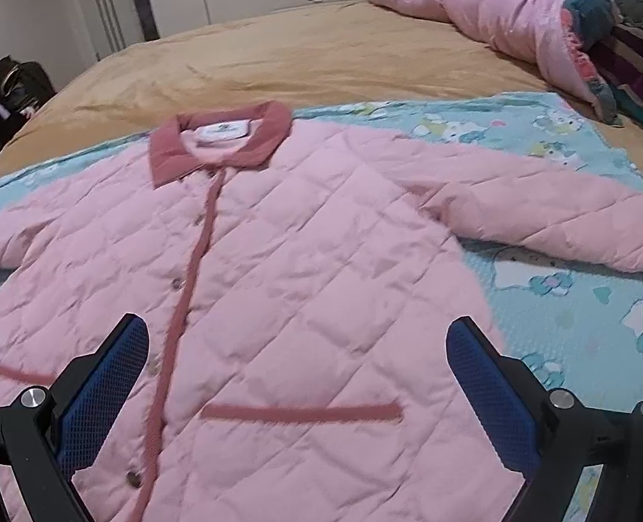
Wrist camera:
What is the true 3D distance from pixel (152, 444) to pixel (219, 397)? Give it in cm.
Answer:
6.5
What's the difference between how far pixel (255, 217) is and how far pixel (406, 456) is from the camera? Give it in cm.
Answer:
18.9
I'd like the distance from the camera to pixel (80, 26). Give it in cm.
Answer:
227.4
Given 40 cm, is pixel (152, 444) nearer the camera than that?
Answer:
Yes
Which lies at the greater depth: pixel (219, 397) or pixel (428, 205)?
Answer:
pixel (428, 205)
